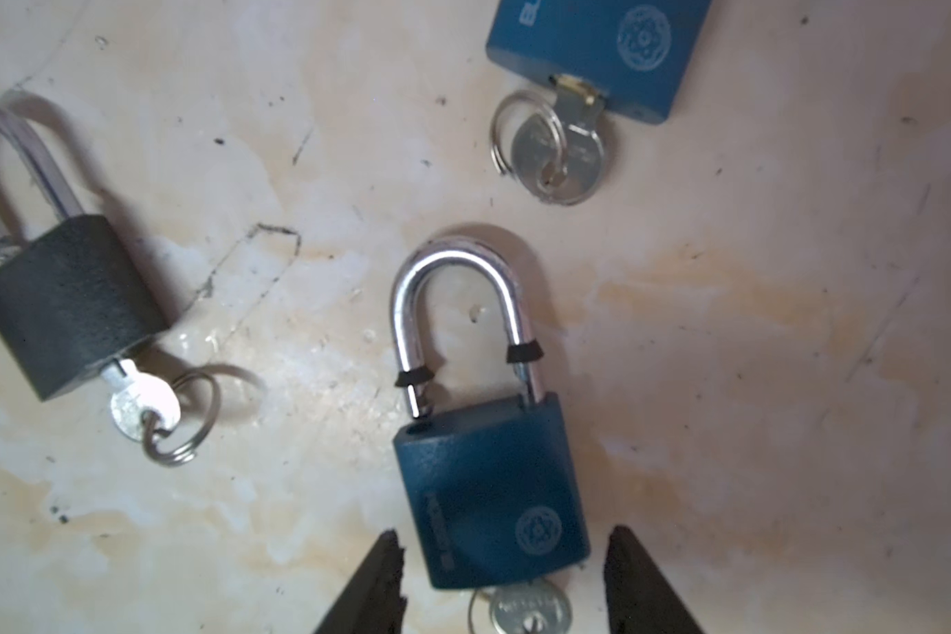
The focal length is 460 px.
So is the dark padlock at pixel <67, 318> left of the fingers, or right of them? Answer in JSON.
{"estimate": "left"}
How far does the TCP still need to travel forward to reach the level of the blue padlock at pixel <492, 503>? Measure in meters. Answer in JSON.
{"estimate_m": 0.006}
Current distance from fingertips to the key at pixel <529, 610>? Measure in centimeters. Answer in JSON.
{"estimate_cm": 3.0}
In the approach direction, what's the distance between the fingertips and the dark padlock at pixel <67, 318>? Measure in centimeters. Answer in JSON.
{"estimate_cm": 2.5}
